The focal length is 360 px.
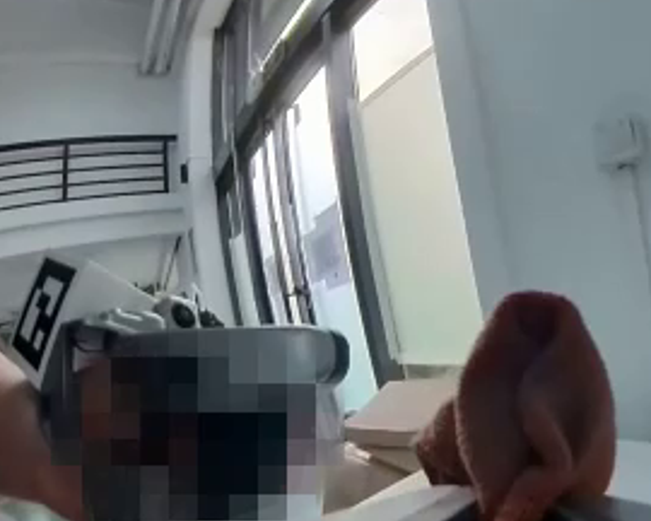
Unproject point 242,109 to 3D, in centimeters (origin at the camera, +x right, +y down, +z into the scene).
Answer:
(-73.5, -121.8, 318.9)

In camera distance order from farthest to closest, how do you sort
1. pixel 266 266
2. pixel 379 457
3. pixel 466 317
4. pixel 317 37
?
pixel 266 266 > pixel 317 37 > pixel 466 317 > pixel 379 457

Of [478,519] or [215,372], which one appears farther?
[215,372]

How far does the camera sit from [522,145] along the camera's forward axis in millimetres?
628

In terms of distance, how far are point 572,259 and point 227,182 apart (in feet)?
12.584

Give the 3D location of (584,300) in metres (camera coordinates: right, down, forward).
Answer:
(0.440, 0.063, 0.521)

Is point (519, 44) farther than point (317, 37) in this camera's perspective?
No

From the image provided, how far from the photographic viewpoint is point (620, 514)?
0.174 ft

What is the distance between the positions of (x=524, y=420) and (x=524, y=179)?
66.4 centimetres

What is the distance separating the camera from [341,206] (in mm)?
1819

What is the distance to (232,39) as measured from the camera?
13.241 ft

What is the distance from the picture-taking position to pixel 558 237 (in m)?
0.567

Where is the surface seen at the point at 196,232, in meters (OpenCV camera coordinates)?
(-1.353, -0.294, 4.152)

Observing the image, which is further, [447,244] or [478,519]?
[447,244]

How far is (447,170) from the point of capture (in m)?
1.268

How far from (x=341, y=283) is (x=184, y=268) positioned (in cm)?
321.7

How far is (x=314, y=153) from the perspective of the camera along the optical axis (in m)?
2.191

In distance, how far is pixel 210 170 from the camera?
4335 mm

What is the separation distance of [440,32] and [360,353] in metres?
1.512

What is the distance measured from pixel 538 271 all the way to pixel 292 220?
195.6 cm

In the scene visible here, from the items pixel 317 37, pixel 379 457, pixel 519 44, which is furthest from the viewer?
pixel 317 37

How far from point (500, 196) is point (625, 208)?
0.874 feet

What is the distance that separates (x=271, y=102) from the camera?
2.694 meters
